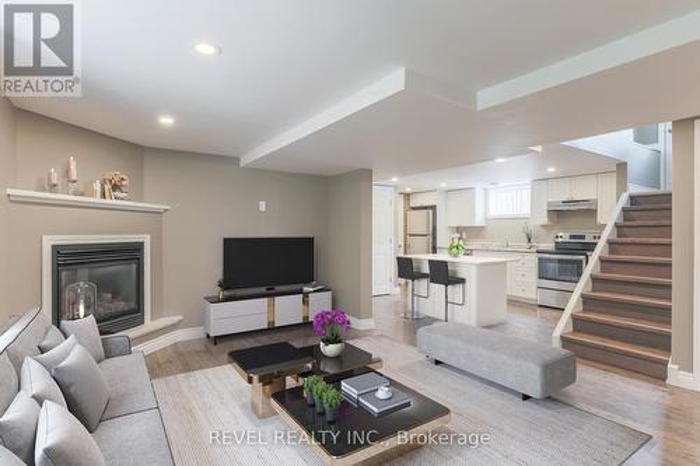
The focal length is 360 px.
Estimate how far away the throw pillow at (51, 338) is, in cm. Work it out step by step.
Edge pixels: (39, 349), (61, 332)
True span ≈ 16.9 cm
Span in the image = √((61 − 39)² + (349 − 332)²) = 28 px
Distance from the camera = focal length × true span ÷ span in the image = 360 × 16.9 ÷ 28 = 217.3 cm
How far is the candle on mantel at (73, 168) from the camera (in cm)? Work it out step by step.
Edge pixels: (71, 156), (72, 182)
True span ≈ 24.5 cm
Span in the image = √((72 − 71)² + (182 − 156)²) = 26 px
Distance from the camera = focal length × true span ÷ span in the image = 360 × 24.5 ÷ 26 = 339.2 cm
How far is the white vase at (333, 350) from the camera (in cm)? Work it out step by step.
Edge pixels: (319, 347), (344, 348)
True span ≈ 20.0 cm
Span in the image = √((344 − 319)² + (348 − 347)²) = 25 px
Distance from the camera = focal length × true span ÷ span in the image = 360 × 20.0 ÷ 25 = 288.0 cm
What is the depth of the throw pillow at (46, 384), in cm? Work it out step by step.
Edge pixels: (20, 372), (66, 406)
True span ≈ 25.1 cm
Span in the image = √((66 − 20)² + (406 − 372)²) = 57 px
Distance from the camera = focal length × true span ÷ span in the image = 360 × 25.1 ÷ 57 = 158.5 cm
